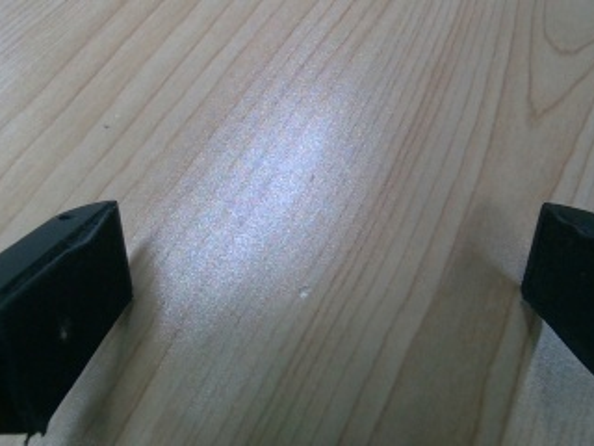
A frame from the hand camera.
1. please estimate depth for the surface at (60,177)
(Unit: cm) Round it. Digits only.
11
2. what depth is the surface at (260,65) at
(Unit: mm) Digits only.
121
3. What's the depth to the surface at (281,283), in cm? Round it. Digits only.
10
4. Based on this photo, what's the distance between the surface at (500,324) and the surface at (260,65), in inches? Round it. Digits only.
4
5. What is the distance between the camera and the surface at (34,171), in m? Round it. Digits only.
0.11
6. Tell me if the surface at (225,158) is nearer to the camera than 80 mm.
No.
